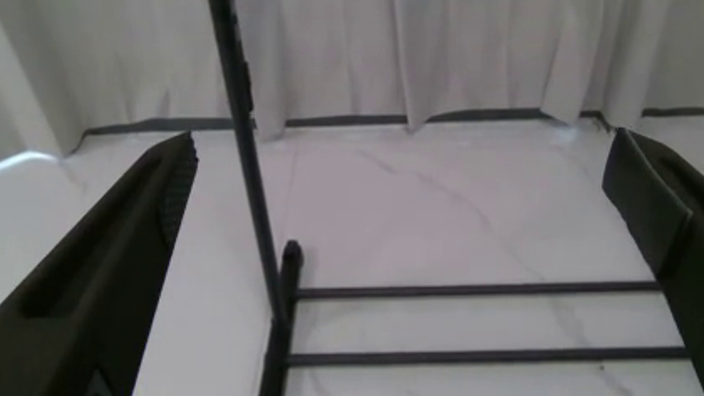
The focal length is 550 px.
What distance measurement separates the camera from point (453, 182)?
1.314 meters

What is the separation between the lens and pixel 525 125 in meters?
1.491

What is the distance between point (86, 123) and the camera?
152.0cm

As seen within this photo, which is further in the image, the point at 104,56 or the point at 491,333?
the point at 104,56

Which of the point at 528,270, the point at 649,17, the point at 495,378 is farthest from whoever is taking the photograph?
the point at 649,17

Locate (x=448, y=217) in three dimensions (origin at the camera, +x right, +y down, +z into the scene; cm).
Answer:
(21.4, 4.2, 121.3)

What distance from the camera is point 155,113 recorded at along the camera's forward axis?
152.4 centimetres

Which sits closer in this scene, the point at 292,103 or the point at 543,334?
the point at 543,334

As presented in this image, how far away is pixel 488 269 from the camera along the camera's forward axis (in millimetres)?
1092

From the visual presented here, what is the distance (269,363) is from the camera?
2.936ft

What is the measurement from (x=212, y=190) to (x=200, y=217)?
102 millimetres

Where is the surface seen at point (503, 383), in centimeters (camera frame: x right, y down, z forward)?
(24.5, 29.8, 89.5)

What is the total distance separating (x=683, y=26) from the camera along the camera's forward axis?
133.2 cm

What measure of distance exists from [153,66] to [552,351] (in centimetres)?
119.2

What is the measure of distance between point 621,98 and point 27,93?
1.502 m

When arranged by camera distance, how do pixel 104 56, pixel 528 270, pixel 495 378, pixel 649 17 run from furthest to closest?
pixel 104 56, pixel 649 17, pixel 528 270, pixel 495 378

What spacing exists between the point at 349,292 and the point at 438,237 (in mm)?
244

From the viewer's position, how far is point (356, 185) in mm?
1321

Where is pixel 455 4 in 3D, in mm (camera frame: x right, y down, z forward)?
(261, -490, 1351)

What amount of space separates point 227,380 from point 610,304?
69.1 centimetres

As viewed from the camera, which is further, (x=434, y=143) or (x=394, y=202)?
(x=434, y=143)

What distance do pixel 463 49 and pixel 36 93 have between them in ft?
3.590

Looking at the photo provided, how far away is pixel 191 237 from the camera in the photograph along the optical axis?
120.1cm
